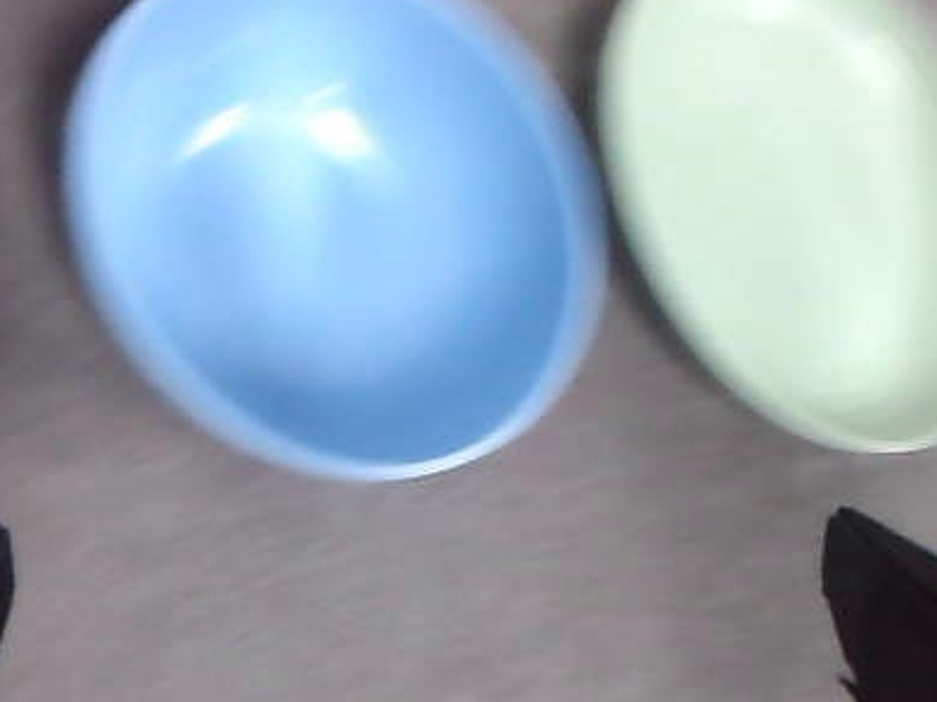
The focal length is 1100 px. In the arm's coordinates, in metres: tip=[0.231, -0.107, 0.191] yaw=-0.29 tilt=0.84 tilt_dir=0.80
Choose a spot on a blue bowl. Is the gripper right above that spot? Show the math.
Blue bowl: pixel (337, 209)
Spot straight below the gripper: (105, 629)
Gap right in the image ≈ 0.053 m
Gap up in the image ≈ 0.117 m
Image right, in the arm's axes = (cos(yaw), sin(yaw)) = (cos(-0.29), sin(-0.29)) = (0.958, -0.286)
Image up, in the arm's axes = (-sin(yaw), cos(yaw)) = (0.286, 0.958)
Move = gap right × image right + gap up × image up = 0.053 × (0.958, -0.286) + 0.117 × (0.286, 0.958) = (0.084, 0.097) m
New position = tip + move = (0.231, -0.107) + (0.084, 0.097) = (0.315, -0.010) m
Length of the move = √(0.084² + 0.097²) = 0.128 m
Lined up (within 0.02 m)? 0.128 ≥ 0.02, so no
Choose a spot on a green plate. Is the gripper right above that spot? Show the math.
Green plate: pixel (817, 177)
Spot straight below the gripper: (105, 629)
Gap right in the image ≈ 0.252 m
Gap up in the image ≈ 0.171 m
Image right, in the arm's axes = (cos(yaw), sin(yaw)) = (cos(-0.29), sin(-0.29)) = (0.958, -0.286)
Image up, in the arm's axes = (-sin(yaw), cos(yaw)) = (0.286, 0.958)
Move = gap right × image right + gap up × image up = 0.252 × (0.958, -0.286) + 0.171 × (0.286, 0.958) = (0.290, 0.092) m
New position = tip + move = (0.231, -0.107) + (0.290, 0.092) = (0.521, -0.015) m
Length of the move = √(0.290² + 0.092²) = 0.304 m
Lined up (within 0.02 m)? 0.304 ≥ 0.02, so no
